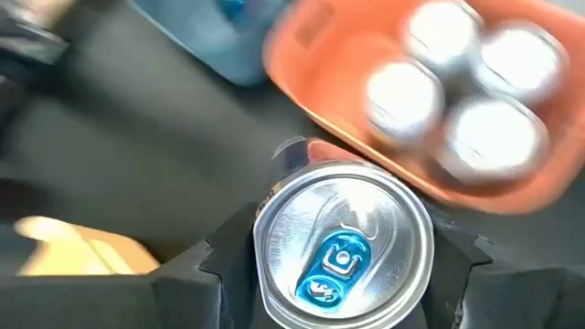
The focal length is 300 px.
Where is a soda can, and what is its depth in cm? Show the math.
Position in the image: (344, 243)
Edges: (253, 233), (431, 233)
Size in pixels = 431 - 253 = 178 px
Real size ≈ 4.7 cm
Distance from the camera = focal length · real size / size in pixels = 300 · 4.7 / 178 = 7.9 cm
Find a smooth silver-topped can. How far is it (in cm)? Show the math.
Position in the image: (521, 59)
Edges: (506, 94), (533, 24)
Size in pixels = √((533 - 506)² + (94 - 24)²) = 75 px
Real size ≈ 6.6 cm
Distance from the camera = focal length · real size / size in pixels = 300 · 6.6 / 75 = 26.4 cm
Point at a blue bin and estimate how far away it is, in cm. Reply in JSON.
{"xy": [218, 27], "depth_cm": 34.6}
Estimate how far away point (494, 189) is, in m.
0.254
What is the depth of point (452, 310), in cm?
6.7
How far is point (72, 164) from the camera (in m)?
0.473
